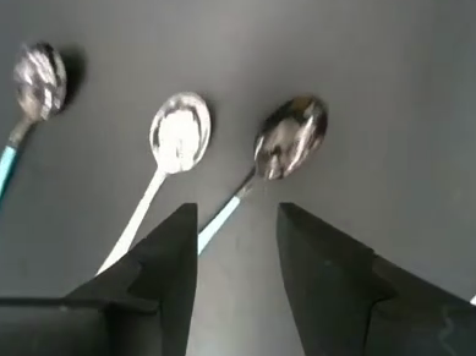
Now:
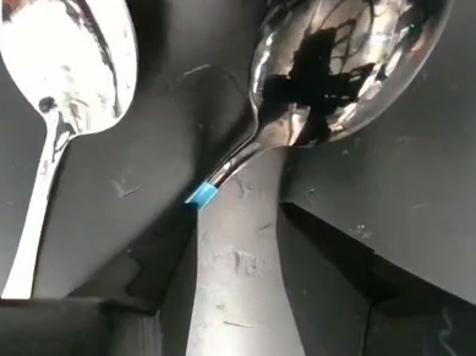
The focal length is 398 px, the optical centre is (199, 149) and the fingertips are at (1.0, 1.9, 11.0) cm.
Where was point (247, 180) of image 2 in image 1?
[250, 198]
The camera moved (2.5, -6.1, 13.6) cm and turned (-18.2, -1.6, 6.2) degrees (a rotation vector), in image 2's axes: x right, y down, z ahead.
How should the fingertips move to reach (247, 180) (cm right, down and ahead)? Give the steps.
In image 1: (250, 198)
Lens distortion: small
Without the rotation = (250, 198) rotated by (18.2, 1.6, -6.2) degrees = (260, 64)
Parallax in y = 64 - 180 = -116 px
Pixels from centre = 64 - 149 = -85 px
Depth = (focal length * move down - pixels from centre * move ahead) / parallax = (398 * (-6.1) - (-85) * 13.6) / (-116) = (-2427.8 - (-1156)) / (-116) = -1271.8 / (-116) = 11.0 cm
Right of the camera = (x - centre x) * depth / focal length = (247 - 199) * 11.0 / 398 = 1.3 cm
Down from the camera = (y - centre y) * depth / focal length = (180 - 149) * 11.0 / 398 = 0.9 cm
Offset = (right, down, depth) - fingertips = (1.3, 0.9, 11.0) - (1.0, 1.9, 11.0) = (0.3, -1.0, 0.0) cm
Between the fingers? maybe
